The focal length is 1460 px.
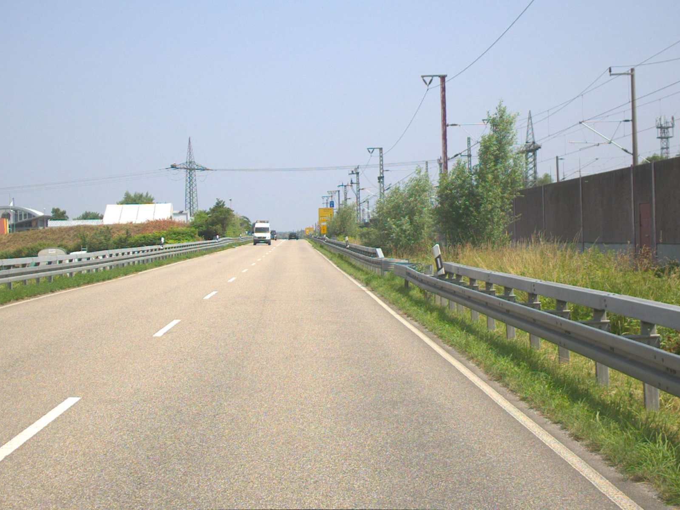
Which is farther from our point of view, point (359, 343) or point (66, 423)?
point (359, 343)

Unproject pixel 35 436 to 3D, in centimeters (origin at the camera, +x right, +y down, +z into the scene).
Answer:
(-228, 135, 1088)

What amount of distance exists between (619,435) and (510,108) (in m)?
42.3

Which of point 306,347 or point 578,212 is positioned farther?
point 578,212

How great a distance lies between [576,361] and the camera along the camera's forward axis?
54.2 ft

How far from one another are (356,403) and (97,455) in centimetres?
356

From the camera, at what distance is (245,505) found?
8.20 m

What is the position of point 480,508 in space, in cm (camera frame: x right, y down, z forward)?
(78, 140, 812)

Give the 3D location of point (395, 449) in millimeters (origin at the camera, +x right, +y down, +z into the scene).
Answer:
(393, 1364, 10288)

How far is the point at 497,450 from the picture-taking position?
10.3 m

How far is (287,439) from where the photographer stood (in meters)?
10.8

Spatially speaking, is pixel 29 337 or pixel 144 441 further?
pixel 29 337

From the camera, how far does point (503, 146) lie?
5105cm

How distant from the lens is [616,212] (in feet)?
151

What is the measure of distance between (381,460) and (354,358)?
782 centimetres

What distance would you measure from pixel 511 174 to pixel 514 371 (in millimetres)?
36941

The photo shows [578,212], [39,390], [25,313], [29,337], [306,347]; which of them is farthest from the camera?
[578,212]

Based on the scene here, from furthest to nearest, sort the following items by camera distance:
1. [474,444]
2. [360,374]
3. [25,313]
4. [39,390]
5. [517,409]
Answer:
[25,313] → [360,374] → [39,390] → [517,409] → [474,444]

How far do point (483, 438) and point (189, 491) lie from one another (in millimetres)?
2998

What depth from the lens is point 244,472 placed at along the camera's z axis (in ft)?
30.4

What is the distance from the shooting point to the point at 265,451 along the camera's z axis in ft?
33.3

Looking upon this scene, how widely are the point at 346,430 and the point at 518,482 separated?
251 centimetres

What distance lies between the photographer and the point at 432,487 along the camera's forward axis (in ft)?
29.0
